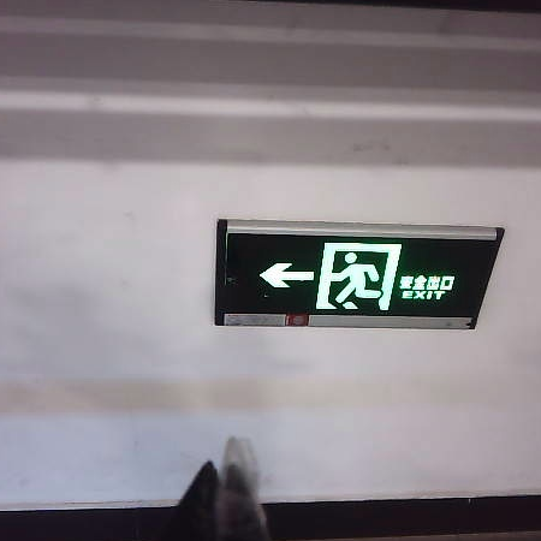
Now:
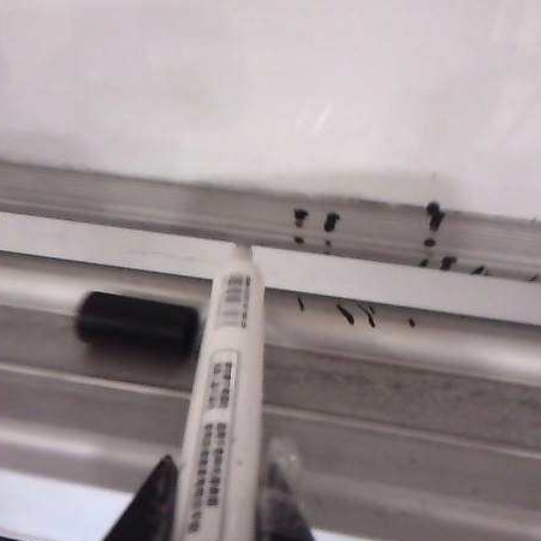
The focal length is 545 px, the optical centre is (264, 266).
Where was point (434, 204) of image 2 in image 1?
out of view
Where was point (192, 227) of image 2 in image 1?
out of view
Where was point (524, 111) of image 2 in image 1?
out of view
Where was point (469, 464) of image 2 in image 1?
out of view
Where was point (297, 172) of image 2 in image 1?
out of view
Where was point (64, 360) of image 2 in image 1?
out of view
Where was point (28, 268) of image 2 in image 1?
out of view
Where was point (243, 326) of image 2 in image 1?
out of view
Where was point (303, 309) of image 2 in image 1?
out of view
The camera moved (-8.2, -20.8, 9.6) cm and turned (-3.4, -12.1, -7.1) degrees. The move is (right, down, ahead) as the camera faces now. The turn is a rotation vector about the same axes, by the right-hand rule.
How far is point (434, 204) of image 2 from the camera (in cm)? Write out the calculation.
Same point in image 1: out of view, so can't triangulate
Depth by eye ~ 16.0 cm
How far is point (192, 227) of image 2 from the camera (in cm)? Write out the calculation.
Same point in image 1: out of view, so can't triangulate
Depth by eye ~ 17.2 cm
